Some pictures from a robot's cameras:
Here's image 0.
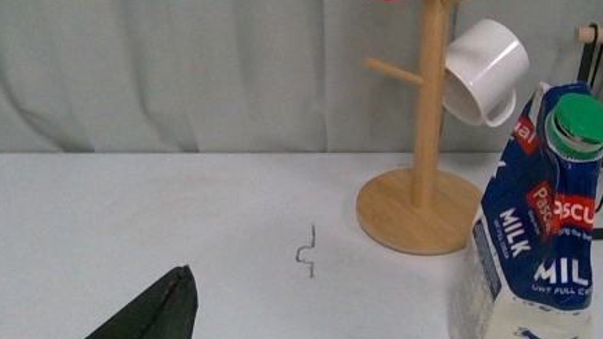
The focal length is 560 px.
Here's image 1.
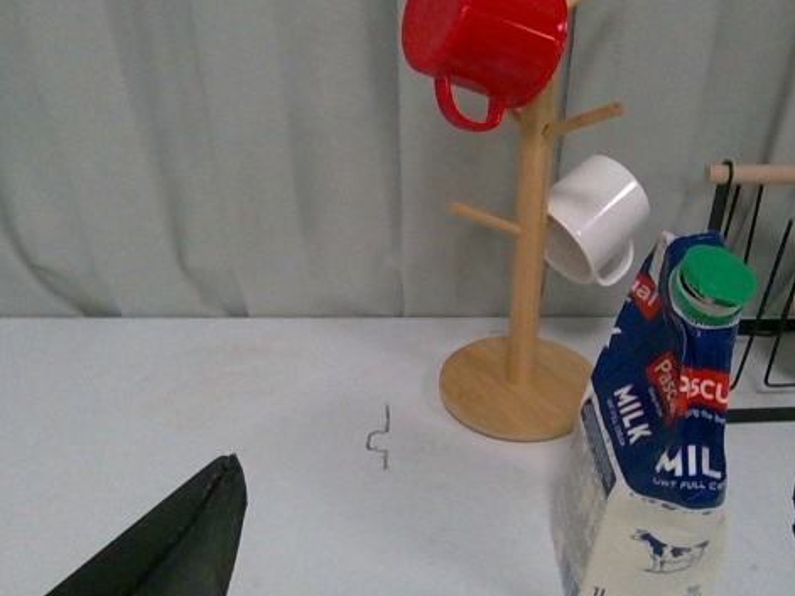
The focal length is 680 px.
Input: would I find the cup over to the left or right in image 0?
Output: Right
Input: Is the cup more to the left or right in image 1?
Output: Right
